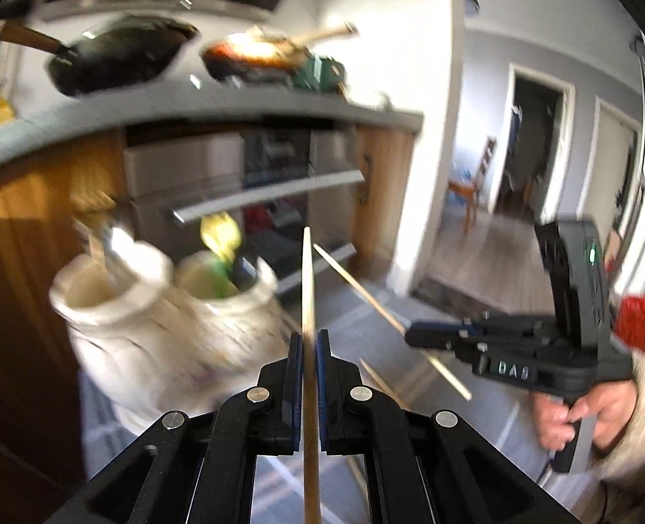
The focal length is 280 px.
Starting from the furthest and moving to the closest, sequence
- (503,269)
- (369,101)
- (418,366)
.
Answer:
(503,269), (369,101), (418,366)

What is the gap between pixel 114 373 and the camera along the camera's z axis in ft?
0.395

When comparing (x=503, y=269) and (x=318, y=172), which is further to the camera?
(x=503, y=269)

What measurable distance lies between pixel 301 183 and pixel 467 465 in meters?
0.536

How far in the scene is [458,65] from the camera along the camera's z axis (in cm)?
85.1

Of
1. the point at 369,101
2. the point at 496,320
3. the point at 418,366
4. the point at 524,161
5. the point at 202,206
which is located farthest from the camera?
the point at 524,161

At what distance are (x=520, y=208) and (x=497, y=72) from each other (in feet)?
8.046

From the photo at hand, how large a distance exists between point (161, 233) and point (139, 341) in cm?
29.9

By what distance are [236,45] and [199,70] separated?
1.155 ft

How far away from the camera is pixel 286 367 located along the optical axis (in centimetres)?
9.3

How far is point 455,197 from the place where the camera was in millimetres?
3091

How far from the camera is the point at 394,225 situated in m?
1.135

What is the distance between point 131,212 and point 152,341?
279 mm

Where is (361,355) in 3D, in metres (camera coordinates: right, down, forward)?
(0.046, 0.107, 0.303)

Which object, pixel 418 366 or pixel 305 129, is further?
pixel 305 129

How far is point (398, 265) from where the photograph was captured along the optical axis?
49.60 inches

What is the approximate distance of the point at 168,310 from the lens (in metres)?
0.150

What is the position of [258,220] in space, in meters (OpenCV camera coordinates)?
(-0.126, -0.083, 0.535)

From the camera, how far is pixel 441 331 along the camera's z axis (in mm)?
185

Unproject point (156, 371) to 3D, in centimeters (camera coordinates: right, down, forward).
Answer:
(-10.2, 6.7, 13.8)

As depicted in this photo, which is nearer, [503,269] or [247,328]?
[247,328]

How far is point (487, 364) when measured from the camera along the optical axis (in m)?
0.131

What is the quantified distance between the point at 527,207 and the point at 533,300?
3.543 meters
